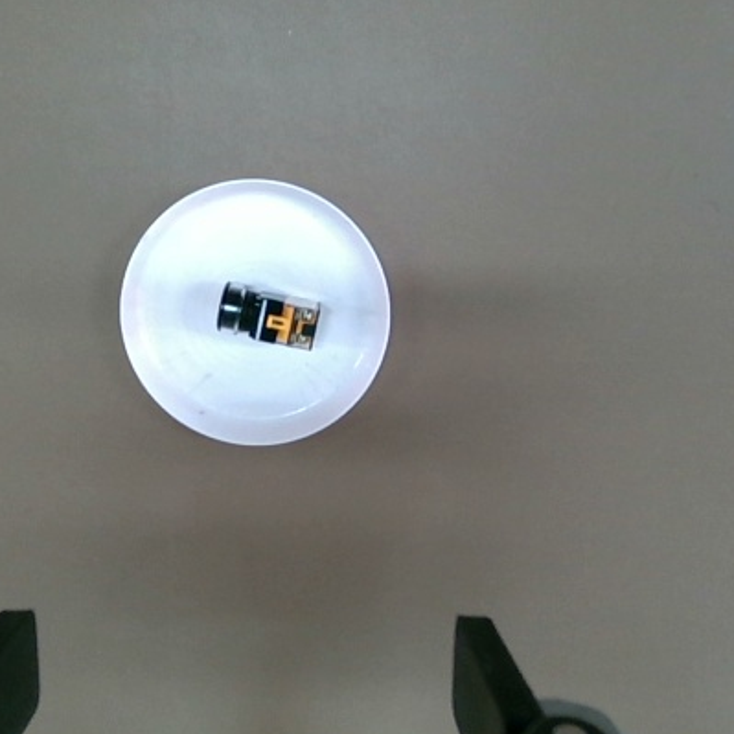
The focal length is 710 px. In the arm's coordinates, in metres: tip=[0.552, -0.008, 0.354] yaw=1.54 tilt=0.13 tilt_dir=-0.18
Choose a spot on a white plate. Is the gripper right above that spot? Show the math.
White plate: at (263, 234)
Spot straight below the gripper: (286, 346)
Error right in the picture ≈ -0.015 m
Error up in the picture ≈ 0.074 m
Picture right, in the arm's axes = (cos(yaw), sin(yaw)) = (cos(1.54), sin(1.54)) = (0.031, 1.000)
Picture up, in the arm's axes = (-sin(yaw), cos(yaw)) = (-1.000, 0.031)
Move = error right × picture right + error up × picture up = -0.015 × (0.031, 1.000) + 0.074 × (-1.000, 0.031) = (-0.074, -0.013) m
Goal = tip + move = (0.552, -0.008) + (-0.074, -0.013) = (0.478, -0.021) m
Length of the move = √((-0.074)² + (-0.013)²) = 0.075 m
Lined up (within 0.02 m)? 0.075 ≥ 0.02, so no
